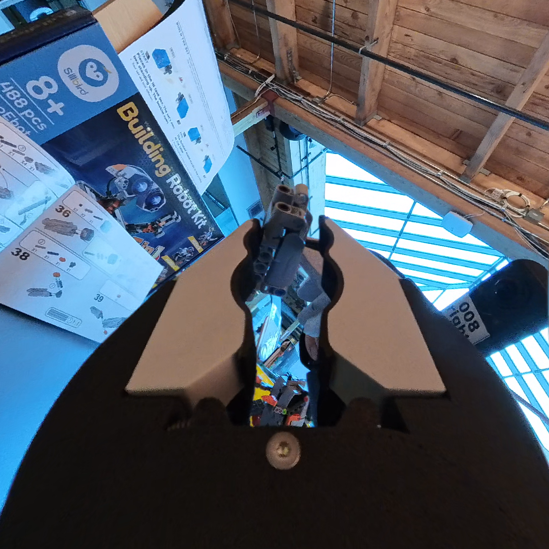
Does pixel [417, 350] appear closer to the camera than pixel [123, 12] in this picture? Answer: yes
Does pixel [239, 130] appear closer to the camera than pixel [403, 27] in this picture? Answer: no
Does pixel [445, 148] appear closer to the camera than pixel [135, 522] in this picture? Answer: no
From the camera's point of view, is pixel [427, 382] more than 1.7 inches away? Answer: yes
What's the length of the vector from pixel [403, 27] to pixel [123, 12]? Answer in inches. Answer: 114.4 inches
